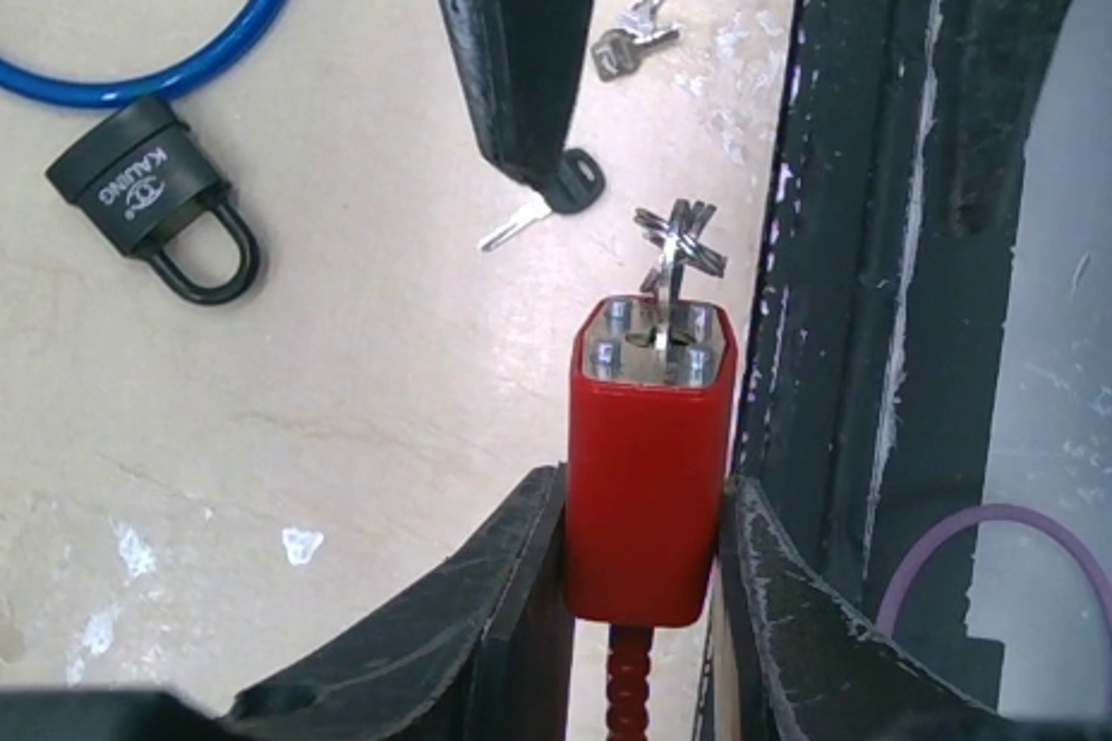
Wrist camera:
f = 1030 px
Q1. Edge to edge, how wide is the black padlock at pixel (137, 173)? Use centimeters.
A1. 5.2

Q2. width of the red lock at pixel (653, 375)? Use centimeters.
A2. 1.7

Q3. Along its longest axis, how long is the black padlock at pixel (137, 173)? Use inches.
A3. 3.5

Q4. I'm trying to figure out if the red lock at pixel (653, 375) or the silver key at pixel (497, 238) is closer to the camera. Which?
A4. red lock

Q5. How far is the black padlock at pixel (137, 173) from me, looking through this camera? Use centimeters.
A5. 42.4

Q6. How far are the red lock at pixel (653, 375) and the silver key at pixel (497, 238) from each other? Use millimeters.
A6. 358

